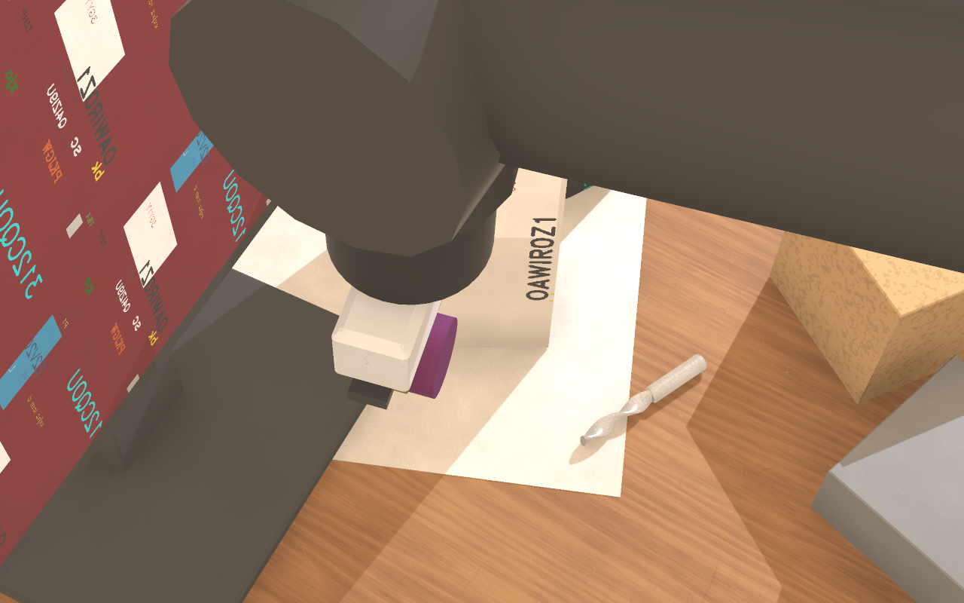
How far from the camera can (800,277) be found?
788 millimetres

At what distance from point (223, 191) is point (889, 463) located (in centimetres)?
36.2

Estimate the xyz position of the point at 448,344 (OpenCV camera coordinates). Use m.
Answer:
(-0.015, 0.019, 0.607)

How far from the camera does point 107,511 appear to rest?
721mm

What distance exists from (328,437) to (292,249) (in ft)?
0.441

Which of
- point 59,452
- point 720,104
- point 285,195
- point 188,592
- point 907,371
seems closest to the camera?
point 720,104

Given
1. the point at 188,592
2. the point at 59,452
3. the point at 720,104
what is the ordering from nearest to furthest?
the point at 720,104 < the point at 59,452 < the point at 188,592

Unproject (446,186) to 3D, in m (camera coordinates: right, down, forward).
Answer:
(-0.010, -0.032, 0.394)

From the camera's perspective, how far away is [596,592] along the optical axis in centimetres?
71.3

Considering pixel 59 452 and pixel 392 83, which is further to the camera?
pixel 59 452

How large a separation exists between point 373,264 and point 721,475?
1.049 ft

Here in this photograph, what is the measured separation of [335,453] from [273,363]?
64 mm

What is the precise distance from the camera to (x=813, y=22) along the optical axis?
339mm

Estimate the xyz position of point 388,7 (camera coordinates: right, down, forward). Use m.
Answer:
(-0.025, -0.078, 0.371)

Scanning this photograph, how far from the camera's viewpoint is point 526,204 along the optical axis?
2.238ft

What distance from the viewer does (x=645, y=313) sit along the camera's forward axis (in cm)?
80.8

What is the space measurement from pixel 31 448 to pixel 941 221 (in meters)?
0.423

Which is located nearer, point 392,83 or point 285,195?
point 392,83

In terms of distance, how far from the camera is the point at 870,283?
2.358 ft

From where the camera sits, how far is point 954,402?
2.396ft

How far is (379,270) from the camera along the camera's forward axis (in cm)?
50.3

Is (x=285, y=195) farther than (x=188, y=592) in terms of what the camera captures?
No

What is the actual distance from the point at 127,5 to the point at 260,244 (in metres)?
0.297
